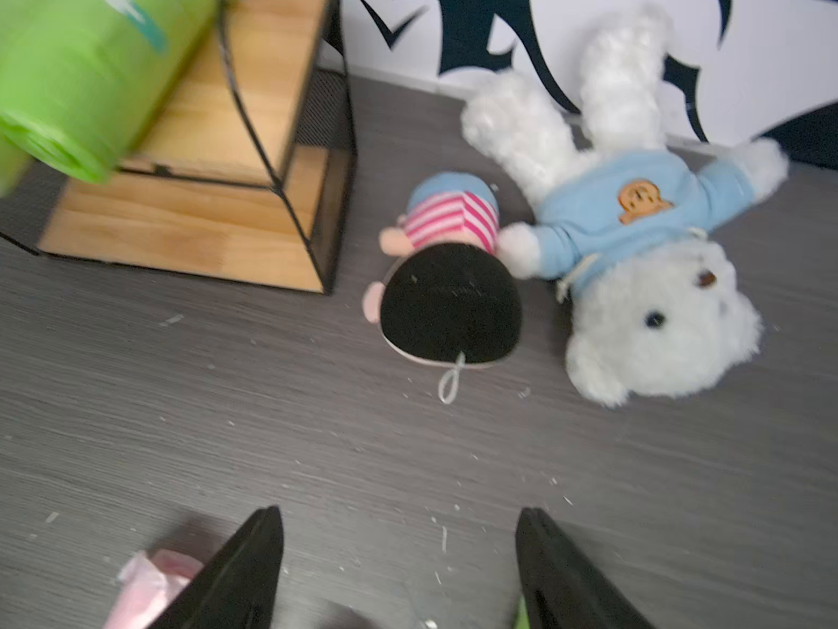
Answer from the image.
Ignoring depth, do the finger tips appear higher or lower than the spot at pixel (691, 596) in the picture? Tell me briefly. In the picture, the finger tips appear higher than the spot at pixel (691, 596).
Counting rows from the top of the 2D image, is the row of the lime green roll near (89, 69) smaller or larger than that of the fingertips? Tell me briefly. The row number is smaller for the lime green roll near (89, 69).
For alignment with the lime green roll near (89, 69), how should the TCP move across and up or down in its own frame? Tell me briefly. Move the gripper 14.7 centimeters left and 11.0 centimeters up.
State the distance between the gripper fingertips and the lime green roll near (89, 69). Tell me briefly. My estimate: 22.6 centimeters.
